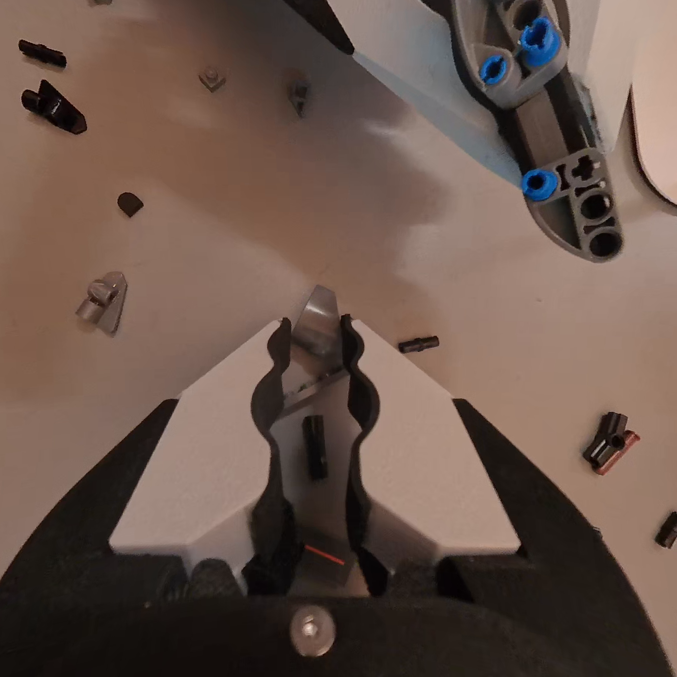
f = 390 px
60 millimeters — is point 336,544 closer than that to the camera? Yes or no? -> No
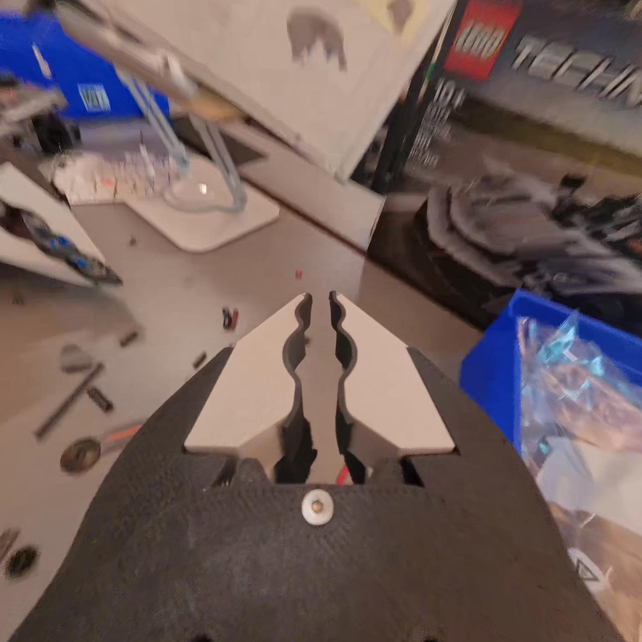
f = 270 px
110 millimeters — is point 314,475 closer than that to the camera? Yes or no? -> No
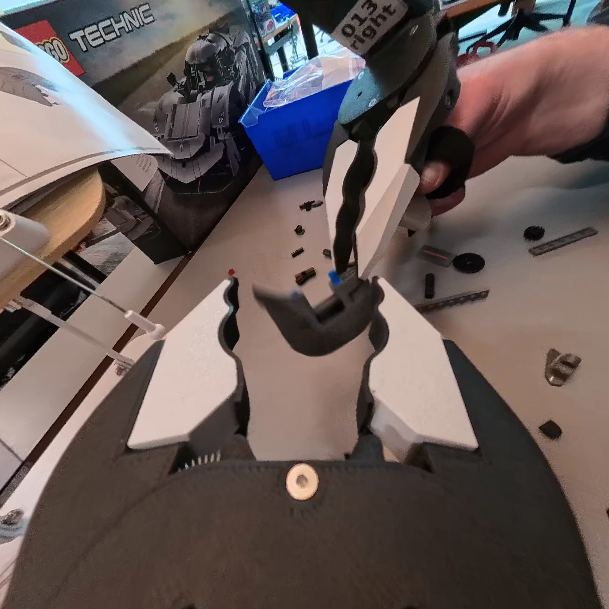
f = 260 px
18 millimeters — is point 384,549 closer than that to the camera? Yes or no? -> No
